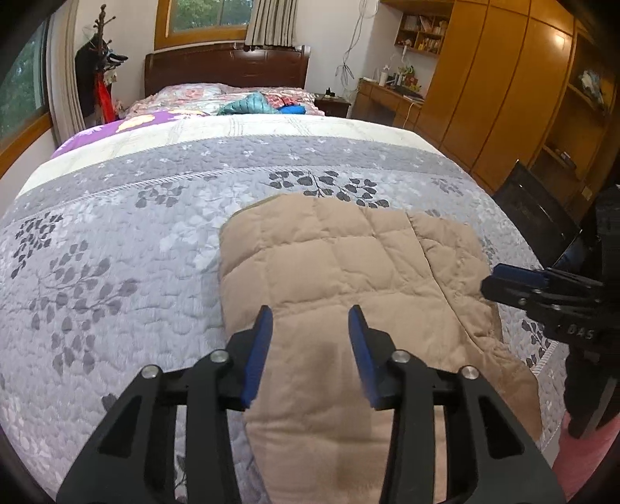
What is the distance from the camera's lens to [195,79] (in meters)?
1.700

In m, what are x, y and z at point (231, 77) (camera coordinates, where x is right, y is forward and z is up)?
(-0.829, 1.832, 1.821)

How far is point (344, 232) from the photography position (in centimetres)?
19.4

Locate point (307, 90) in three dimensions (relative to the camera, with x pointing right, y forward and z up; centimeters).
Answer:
(-5.0, 224.0, 187.7)

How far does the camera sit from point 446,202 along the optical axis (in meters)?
0.428

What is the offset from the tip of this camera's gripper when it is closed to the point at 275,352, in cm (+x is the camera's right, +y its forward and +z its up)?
(-2.2, 0.5, -2.4)

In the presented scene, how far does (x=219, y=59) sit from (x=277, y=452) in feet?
8.980

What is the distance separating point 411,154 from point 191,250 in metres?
0.570

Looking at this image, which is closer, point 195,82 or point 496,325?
point 496,325

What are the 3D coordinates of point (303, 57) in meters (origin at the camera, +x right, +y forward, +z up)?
(-0.088, 1.898, 2.108)

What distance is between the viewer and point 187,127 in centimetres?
48.5

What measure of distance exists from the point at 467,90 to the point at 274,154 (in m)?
1.698

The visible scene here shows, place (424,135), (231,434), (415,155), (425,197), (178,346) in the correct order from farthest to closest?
(424,135) → (415,155) → (425,197) → (178,346) → (231,434)

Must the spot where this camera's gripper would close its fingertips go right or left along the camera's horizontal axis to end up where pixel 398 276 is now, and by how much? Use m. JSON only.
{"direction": "right", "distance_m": 0.067}

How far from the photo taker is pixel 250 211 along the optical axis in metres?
0.210

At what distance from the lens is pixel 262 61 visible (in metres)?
1.808

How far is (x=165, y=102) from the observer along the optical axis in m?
1.416

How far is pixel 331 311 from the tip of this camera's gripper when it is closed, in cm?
2.2

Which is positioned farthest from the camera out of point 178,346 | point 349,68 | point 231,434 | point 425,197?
point 349,68

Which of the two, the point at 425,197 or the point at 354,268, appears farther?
the point at 425,197

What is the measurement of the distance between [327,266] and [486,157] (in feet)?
5.482

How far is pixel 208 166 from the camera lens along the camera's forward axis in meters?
0.367

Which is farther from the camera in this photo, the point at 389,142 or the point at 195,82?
the point at 195,82

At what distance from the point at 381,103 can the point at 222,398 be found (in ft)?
8.767

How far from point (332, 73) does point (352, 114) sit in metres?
0.593

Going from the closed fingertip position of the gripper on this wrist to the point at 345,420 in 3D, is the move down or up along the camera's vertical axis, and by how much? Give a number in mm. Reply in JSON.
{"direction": "down", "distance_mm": 57}

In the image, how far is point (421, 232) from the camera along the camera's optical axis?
0.207 meters
